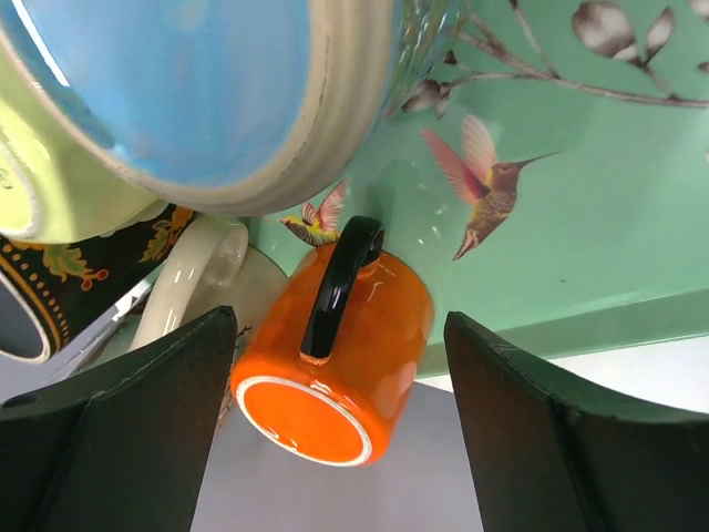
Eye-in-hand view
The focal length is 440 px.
In a depth image where larger numbers mean farther from the camera, which would have the smaller value, the orange mug located at (371,333) or the blue-lined mug located at (199,89)? Answer: the blue-lined mug
If the blue-lined mug located at (199,89) were nudged slightly to the right from the camera's view, would the blue-lined mug located at (199,89) and the orange mug located at (371,333) end up further apart or closer together? Answer: closer together
In standard pixel coordinates, does the orange mug located at (371,333) have a smaller x-coordinate than the blue-lined mug located at (199,89)? Answer: no
Should the photographer's focus distance for the orange mug located at (371,333) be set farther or nearer compared with that for the blue-lined mug located at (199,89)? Answer: farther
